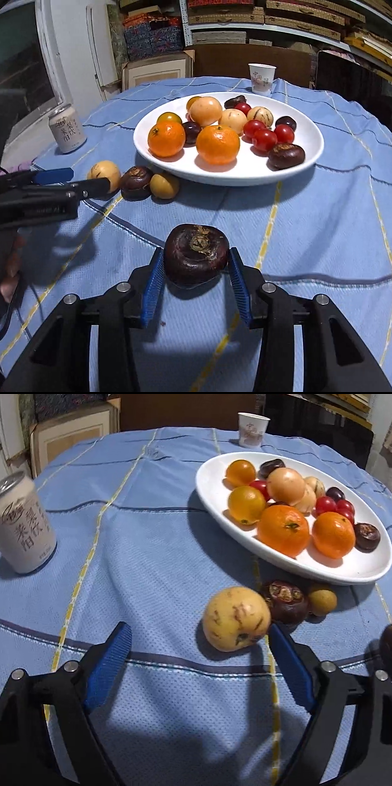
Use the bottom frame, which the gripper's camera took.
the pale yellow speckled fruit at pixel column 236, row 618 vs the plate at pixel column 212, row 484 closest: the pale yellow speckled fruit
